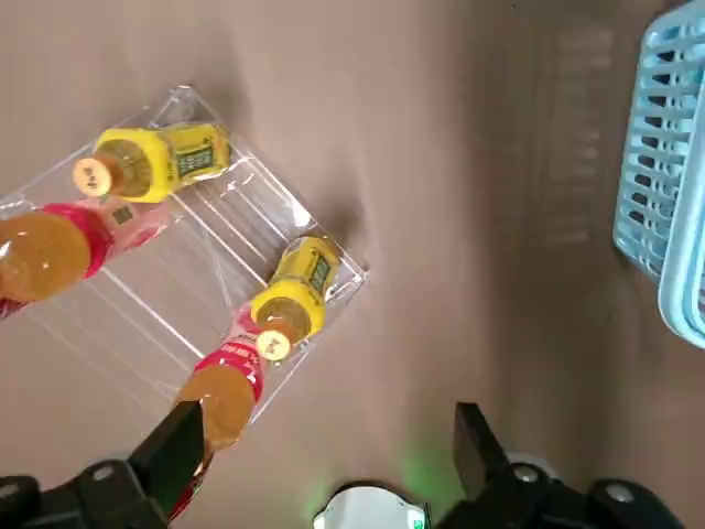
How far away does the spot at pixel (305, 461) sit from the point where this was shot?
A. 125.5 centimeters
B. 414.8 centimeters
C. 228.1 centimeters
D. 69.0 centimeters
D
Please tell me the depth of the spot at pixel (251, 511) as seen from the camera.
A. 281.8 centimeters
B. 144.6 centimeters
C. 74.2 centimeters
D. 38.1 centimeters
C
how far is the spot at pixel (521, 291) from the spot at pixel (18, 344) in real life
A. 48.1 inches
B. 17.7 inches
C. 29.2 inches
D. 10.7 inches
C
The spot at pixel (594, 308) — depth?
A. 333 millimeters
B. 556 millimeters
B
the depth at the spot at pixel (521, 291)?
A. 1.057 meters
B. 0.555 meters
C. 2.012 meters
B
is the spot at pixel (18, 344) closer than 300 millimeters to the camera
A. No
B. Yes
A
